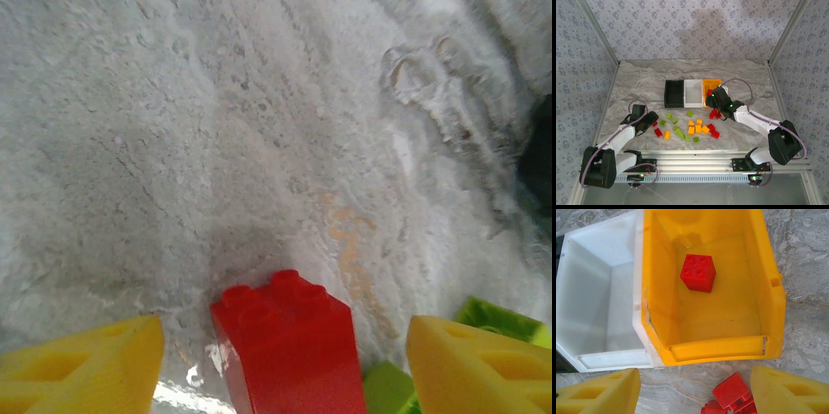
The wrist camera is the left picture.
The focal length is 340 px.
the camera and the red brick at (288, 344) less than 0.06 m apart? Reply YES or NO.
NO
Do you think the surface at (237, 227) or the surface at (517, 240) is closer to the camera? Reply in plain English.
The surface at (237, 227) is in front.
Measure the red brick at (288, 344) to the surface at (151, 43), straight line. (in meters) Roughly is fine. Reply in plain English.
About 0.09 m.
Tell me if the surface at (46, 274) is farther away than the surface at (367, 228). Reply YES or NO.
NO
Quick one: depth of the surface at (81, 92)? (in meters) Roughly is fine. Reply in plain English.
Depth: 0.09 m.
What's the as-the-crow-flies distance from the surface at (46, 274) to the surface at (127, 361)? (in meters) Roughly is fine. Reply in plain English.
I'd say 0.03 m.
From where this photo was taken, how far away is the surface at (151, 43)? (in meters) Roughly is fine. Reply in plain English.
Its depth is about 0.09 m.
